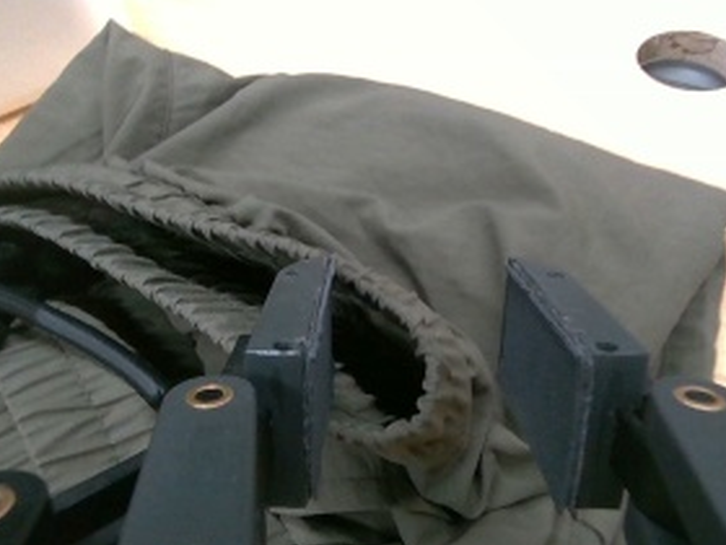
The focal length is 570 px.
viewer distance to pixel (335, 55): 31.2cm
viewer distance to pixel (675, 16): 29.4cm
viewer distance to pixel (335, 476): 12.6cm
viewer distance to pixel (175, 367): 17.7cm
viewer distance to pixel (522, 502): 13.5cm
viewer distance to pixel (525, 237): 18.0cm
